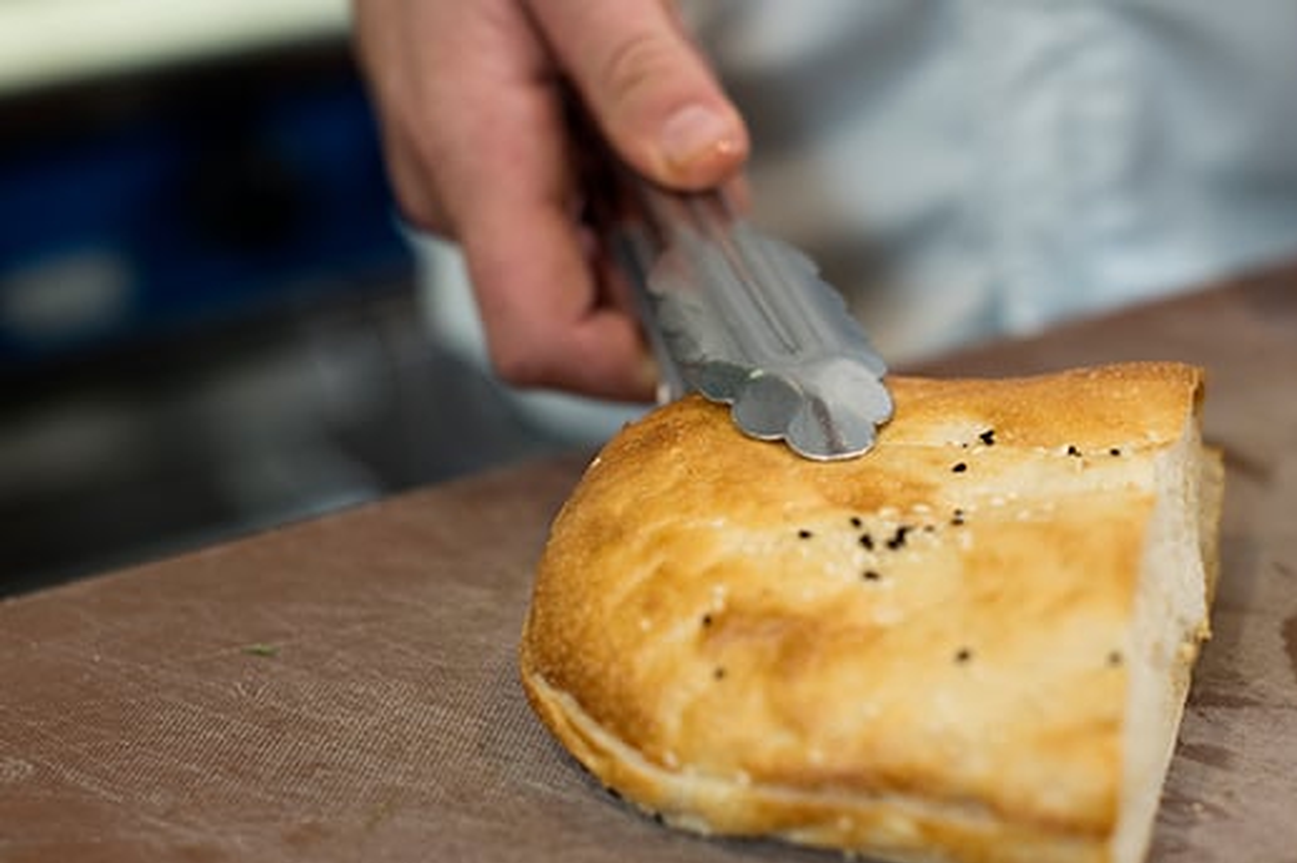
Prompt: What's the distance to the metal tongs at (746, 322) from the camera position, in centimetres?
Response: 60.5

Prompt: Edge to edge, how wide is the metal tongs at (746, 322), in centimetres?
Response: 4.6

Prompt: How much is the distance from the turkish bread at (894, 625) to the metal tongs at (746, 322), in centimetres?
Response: 10.2

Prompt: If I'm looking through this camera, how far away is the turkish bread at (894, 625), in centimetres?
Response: 53.5

